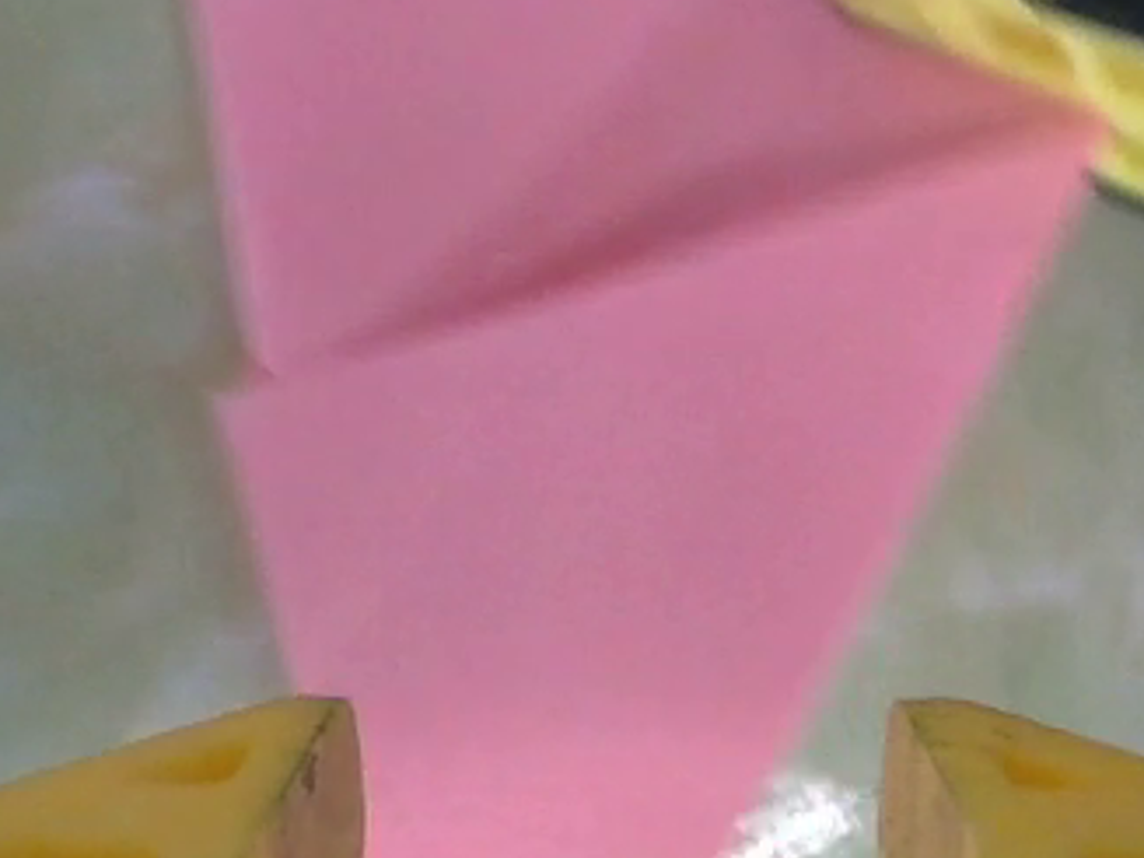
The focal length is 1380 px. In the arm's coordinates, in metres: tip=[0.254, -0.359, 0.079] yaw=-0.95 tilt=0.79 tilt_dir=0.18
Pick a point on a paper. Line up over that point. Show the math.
Paper: pixel (641, 267)
Spot straight below the gripper: (401, 613)
Gap right in the picture ≈ 0.025 m
Gap up in the picture ≈ 0.040 m
Picture right, in the arm's axes = (cos(yaw), sin(yaw)) = (cos(-0.95), sin(-0.95)) = (0.582, -0.813)
Picture up, in the arm's axes = (-sin(yaw), cos(yaw)) = (0.813, 0.582)
Move = gap right × picture right + gap up × picture up = 0.025 × (0.582, -0.813) + 0.040 × (0.813, 0.582) = (0.047, 0.003) m
Target = tip + move = (0.254, -0.359) + (0.047, 0.003) = (0.301, -0.356) m
Distance to move = √(0.047² + 0.003²) = 0.047 m
Lined up to begin with (within 0.02 m)? 0.047 ≥ 0.02, so no
